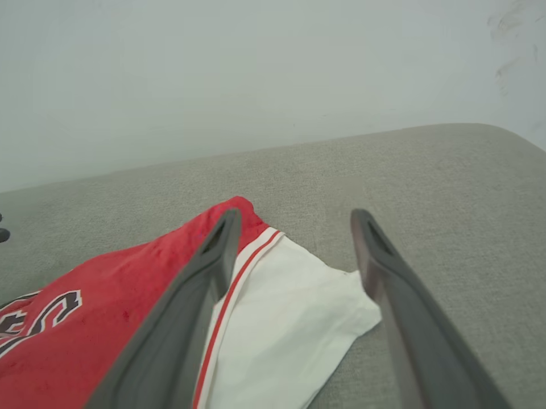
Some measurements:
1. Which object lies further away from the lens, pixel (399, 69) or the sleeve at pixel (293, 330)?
Pixel (399, 69)
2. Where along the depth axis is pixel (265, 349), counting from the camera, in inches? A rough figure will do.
8 inches
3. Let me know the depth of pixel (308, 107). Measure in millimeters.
560 millimeters
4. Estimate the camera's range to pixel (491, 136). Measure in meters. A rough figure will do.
0.37 meters
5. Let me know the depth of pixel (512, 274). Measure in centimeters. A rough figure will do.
20 centimeters
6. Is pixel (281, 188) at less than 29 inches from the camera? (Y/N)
Y
